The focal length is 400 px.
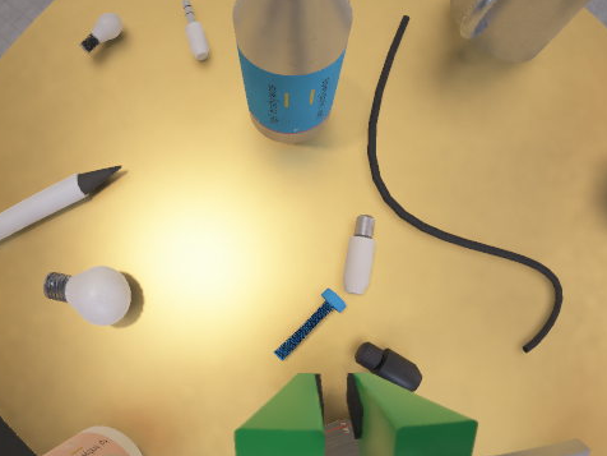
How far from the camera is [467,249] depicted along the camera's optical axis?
24.2 centimetres

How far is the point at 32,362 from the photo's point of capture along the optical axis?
216 millimetres

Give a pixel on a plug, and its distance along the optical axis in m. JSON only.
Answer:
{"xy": [389, 365], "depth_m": 0.208}

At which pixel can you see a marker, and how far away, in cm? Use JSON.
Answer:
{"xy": [33, 210], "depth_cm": 21.8}

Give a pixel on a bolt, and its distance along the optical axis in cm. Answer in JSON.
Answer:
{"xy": [311, 323], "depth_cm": 21.9}

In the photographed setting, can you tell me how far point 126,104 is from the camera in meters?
0.25

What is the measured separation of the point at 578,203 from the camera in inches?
9.91

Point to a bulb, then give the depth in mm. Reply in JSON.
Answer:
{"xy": [92, 294], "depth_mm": 193}

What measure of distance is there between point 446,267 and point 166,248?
0.17 m

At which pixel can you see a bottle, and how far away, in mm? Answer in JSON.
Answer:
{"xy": [292, 35], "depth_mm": 146}

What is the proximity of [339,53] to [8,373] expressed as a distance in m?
0.29

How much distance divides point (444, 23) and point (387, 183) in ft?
0.48

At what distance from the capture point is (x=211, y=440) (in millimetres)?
214

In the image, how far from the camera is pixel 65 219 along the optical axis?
0.767 feet

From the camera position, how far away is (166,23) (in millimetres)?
262

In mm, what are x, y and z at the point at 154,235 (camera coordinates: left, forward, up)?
(91, 235, -4)

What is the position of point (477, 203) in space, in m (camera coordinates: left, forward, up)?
(-0.114, 0.247, 0.017)

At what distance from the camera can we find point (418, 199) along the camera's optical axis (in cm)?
24.6
